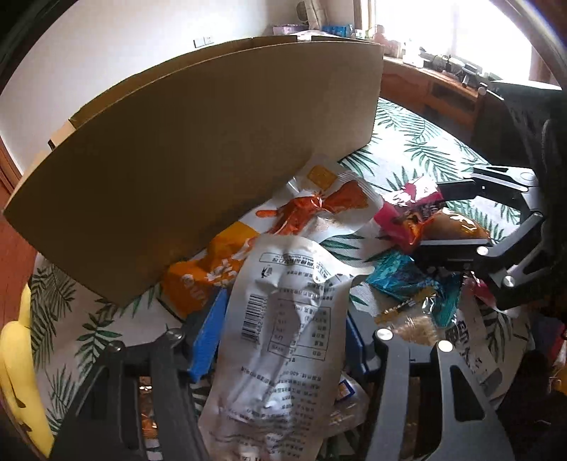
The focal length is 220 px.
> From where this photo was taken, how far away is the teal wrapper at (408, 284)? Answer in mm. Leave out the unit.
118
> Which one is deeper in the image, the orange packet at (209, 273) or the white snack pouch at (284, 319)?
orange packet
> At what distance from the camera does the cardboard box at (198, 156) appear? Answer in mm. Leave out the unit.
115
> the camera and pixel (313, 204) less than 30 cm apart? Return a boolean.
True
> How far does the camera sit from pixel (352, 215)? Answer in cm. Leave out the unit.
15.2
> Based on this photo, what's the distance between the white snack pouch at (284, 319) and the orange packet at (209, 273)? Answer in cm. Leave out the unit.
6.6
